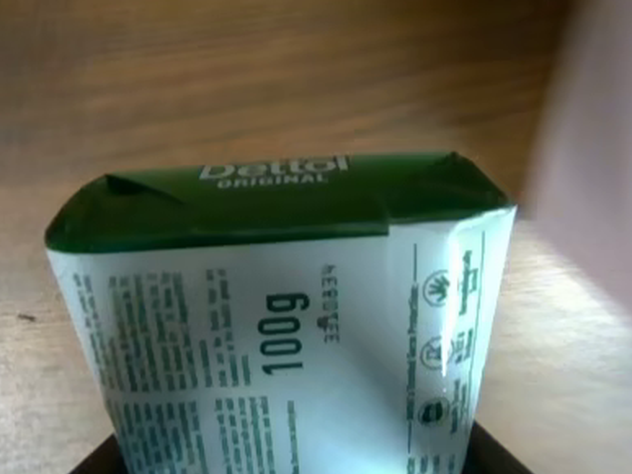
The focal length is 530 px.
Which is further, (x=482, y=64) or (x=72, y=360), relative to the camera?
(x=72, y=360)

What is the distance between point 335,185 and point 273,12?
4.33 inches

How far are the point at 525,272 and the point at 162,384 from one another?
0.171 m

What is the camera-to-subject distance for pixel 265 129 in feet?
0.553

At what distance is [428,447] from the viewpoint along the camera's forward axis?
0.219 feet

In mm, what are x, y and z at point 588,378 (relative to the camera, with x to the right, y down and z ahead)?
(118, 61, 230)

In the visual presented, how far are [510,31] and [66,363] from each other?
0.194 meters

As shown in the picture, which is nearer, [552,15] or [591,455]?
[552,15]

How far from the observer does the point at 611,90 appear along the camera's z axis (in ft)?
0.557

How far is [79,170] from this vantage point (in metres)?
0.168

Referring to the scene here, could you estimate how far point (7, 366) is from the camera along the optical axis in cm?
19.9

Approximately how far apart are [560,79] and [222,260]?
15.4 cm

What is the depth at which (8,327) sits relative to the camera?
0.627 ft

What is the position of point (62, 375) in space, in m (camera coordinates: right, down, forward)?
(-0.099, 0.054, 0.203)

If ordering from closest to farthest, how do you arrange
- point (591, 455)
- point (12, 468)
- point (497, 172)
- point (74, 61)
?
point (74, 61)
point (497, 172)
point (12, 468)
point (591, 455)

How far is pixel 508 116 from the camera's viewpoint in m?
0.174

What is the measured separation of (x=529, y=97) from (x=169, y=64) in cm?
11.3

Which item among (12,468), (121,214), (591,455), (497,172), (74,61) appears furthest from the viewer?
(591,455)

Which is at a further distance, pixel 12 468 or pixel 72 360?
pixel 12 468

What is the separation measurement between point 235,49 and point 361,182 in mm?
111

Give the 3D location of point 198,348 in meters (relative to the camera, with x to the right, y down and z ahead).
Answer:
(-0.013, 0.013, 0.060)

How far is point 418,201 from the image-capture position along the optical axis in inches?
2.24

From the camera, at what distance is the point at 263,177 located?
0.065 metres
